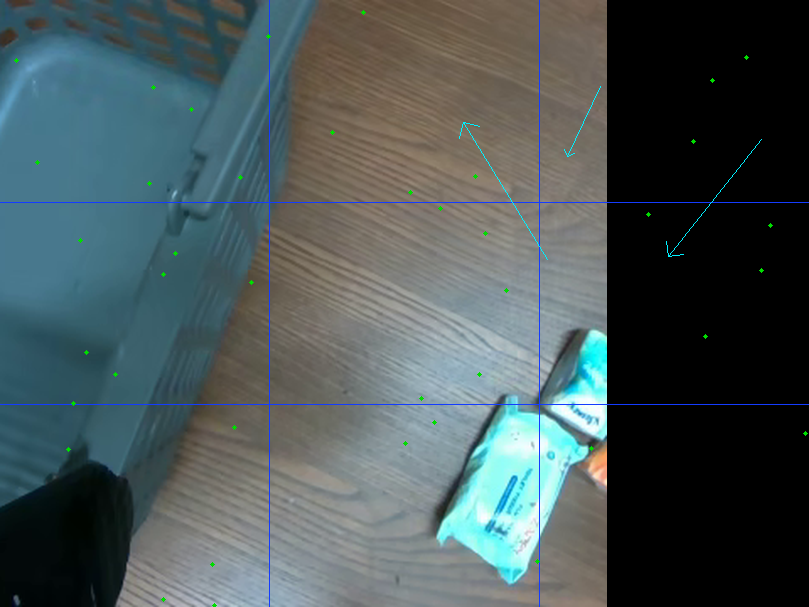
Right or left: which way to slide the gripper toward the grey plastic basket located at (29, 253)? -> left
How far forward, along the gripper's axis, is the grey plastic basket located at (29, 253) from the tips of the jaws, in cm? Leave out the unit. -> 31.7
